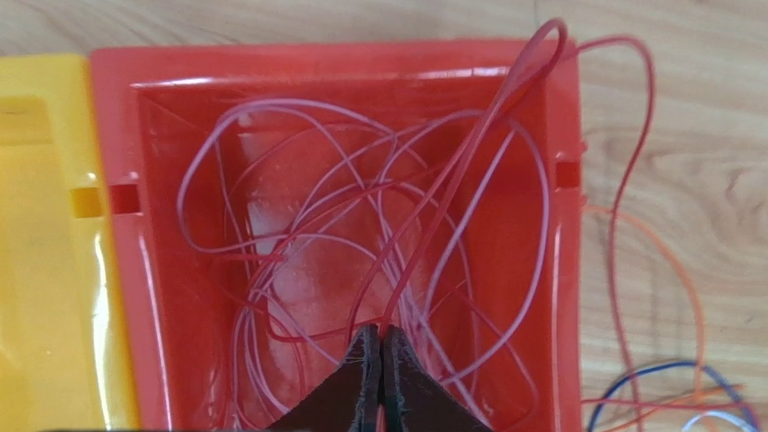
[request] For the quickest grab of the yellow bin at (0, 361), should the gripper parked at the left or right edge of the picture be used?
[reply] left
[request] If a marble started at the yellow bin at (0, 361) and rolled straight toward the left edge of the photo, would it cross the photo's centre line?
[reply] no
